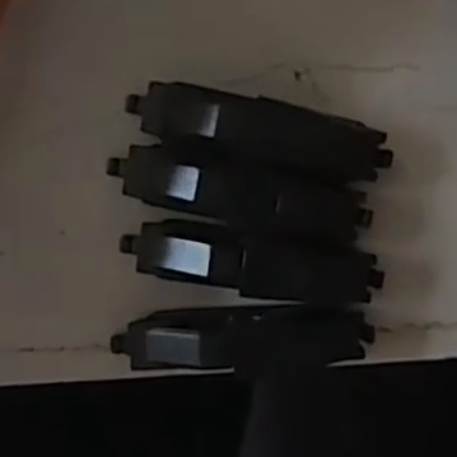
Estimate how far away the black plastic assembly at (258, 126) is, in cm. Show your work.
Edges: (126, 101), (391, 160)
Actual span ≈ 8.4 cm
Apparent span = √((391 − 126)² + (160 − 101)²) = 271 px
Focal length ≈ 810 px
Distance = focal length × actual span ÷ apparent span = 810 × 8.4 ÷ 271 = 25.1 cm
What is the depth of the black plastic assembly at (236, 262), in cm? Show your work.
Edges: (121, 239), (381, 287)
Actual span ≈ 8.4 cm
Apparent span = √((381 − 121)² + (287 − 239)²) = 264 px
Distance = focal length × actual span ÷ apparent span = 810 × 8.4 ÷ 264 = 25.8 cm
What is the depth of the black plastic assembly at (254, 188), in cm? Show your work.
Edges: (107, 166), (369, 225)
Actual span ≈ 8.4 cm
Apparent span = √((369 − 107)² + (225 − 166)²) = 269 px
Distance = focal length × actual span ÷ apparent span = 810 × 8.4 ÷ 269 = 25.3 cm
